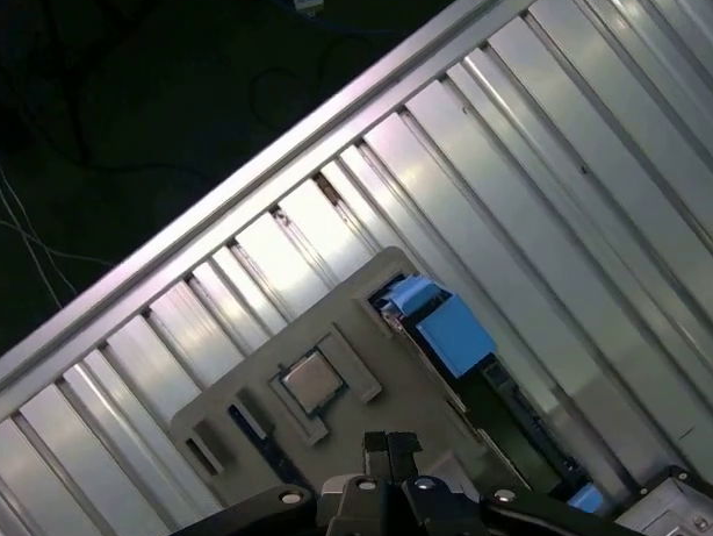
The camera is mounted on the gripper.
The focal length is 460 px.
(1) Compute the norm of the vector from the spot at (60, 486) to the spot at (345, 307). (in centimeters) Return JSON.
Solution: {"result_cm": 24.5}
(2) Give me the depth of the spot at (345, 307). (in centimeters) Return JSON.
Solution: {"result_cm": 32.9}
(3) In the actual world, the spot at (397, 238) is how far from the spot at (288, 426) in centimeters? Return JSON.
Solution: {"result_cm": 15.6}
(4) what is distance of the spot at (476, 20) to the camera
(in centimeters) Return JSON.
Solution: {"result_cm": 34.9}
